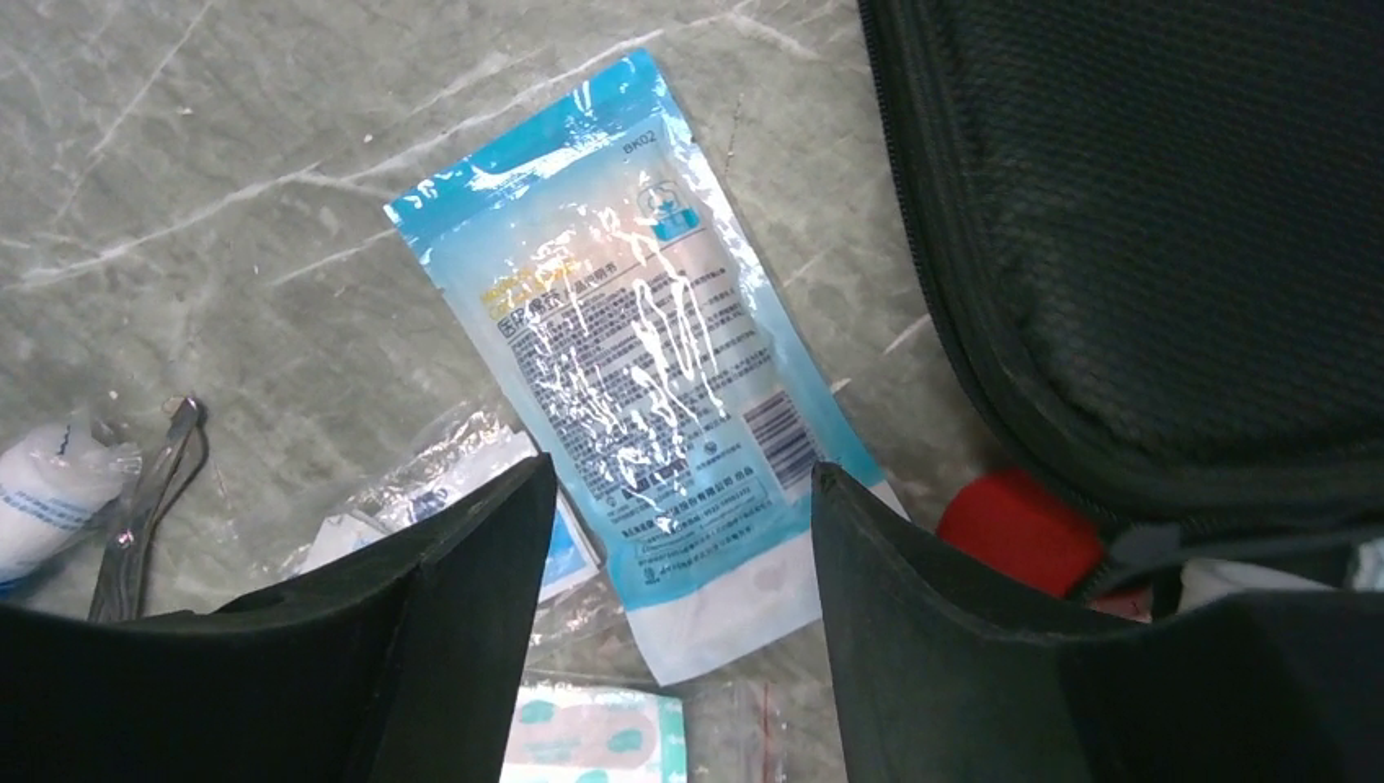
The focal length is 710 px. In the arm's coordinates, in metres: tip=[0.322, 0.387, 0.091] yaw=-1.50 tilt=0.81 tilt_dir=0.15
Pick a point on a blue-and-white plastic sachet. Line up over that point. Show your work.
Blue-and-white plastic sachet: at (653, 376)
Where the gripper would land: (704, 439)
Gap right in the picture ≈ -0.016 m
Gap up in the picture ≈ 0.018 m
Picture right, in the arm's axes = (cos(yaw), sin(yaw)) = (cos(-1.50), sin(-1.50)) = (0.071, -0.997)
Picture up, in the arm's axes = (-sin(yaw), cos(yaw)) = (0.997, 0.071)
Move = gap right × picture right + gap up × picture up = -0.016 × (0.071, -0.997) + 0.018 × (0.997, 0.071) = (0.017, 0.017) m
Goal = tip + move = (0.322, 0.387) + (0.017, 0.017) = (0.339, 0.404) m
Distance to move = √(0.017² + 0.017²) = 0.024 m
Lined up before moving (within 0.02 m)? 0.024 ≥ 0.02, so no
